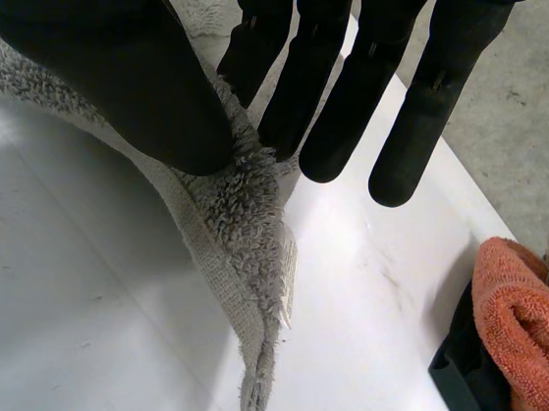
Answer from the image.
Q1. I want the depth gap: how far behind point [40, 178] is point [300, 326]? In inches, please. Roughly is fine.
A1. 2

Q2. distance camera point [125, 404]
In inches, please. Roughly is fine.
A2. 5

Q3. How far apart are point [241, 45] and point [125, 404] in real space, point to point? In inches, please. Roughly is fine.
A3. 5

Q4. Would point [261, 31] be more than 9.8 inches from the camera in this shot? Return a boolean.
A4. False

Q5. depth of point [14, 324]
In inches, please. Roughly is fine.
A5. 5

Q6. Camera-to-point [395, 271] range? In inches, please. Roughly is fine.
A6. 11

Q7. Checking: how far is point [241, 45] from my camera right now? In inches, please. Roughly is fine.
A7. 5

